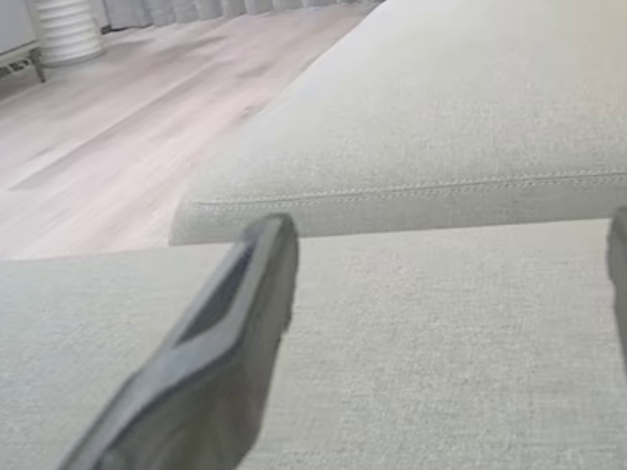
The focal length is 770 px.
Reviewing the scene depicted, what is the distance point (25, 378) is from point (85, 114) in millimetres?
2332

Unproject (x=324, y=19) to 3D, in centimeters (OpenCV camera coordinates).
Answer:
(5.0, -98.4, 349.0)

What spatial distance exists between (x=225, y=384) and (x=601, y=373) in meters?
0.254

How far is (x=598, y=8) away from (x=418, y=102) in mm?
430

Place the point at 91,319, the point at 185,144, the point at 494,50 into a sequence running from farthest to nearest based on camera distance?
the point at 185,144
the point at 494,50
the point at 91,319

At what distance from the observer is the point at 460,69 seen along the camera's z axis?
32.45 inches

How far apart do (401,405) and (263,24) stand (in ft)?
11.677

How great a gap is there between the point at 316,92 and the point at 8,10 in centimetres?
259.5

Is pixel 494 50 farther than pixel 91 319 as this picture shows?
Yes

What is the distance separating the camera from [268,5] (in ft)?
13.088

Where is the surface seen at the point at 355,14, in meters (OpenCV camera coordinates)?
(0.190, -1.001, 3.454)

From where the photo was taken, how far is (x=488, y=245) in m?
0.443

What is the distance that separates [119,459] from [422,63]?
33.78 inches

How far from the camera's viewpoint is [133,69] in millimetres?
3208

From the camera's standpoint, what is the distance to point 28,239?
5.550 ft

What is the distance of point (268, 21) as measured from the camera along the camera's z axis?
12.367ft

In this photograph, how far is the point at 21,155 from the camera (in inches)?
91.51

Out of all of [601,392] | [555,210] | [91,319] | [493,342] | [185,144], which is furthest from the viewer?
[185,144]

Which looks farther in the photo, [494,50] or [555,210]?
[494,50]

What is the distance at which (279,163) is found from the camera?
731mm

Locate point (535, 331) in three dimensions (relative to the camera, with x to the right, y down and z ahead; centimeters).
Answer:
(9.9, 4.4, 33.9)

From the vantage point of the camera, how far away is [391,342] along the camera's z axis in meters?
0.358
